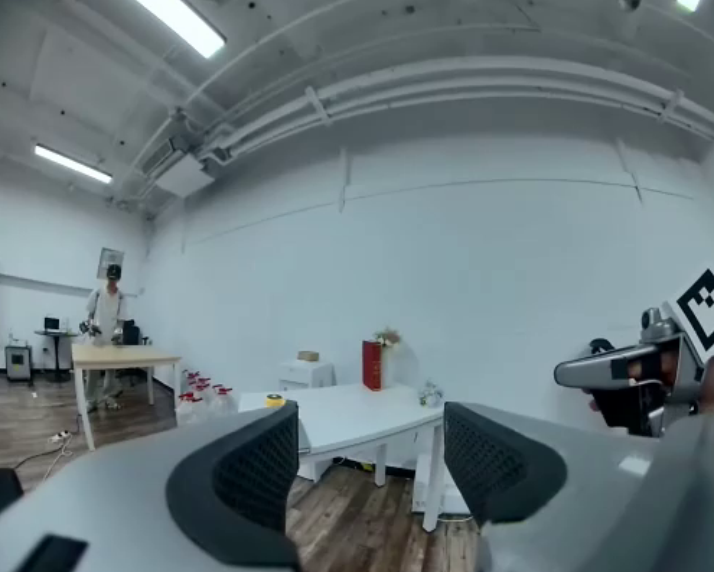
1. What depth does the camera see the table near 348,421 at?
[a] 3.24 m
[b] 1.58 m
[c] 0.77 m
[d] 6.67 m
[c]
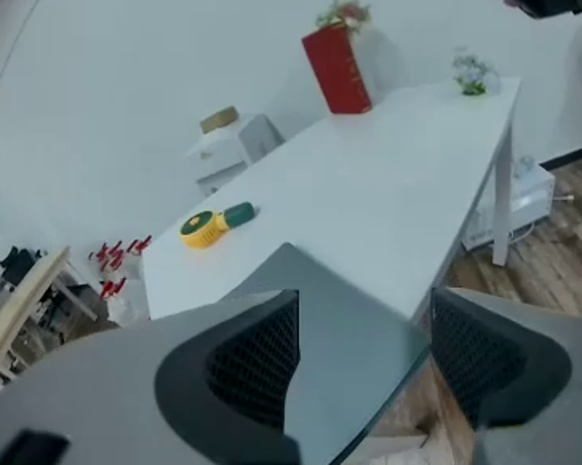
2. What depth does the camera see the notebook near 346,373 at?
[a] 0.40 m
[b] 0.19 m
[b]
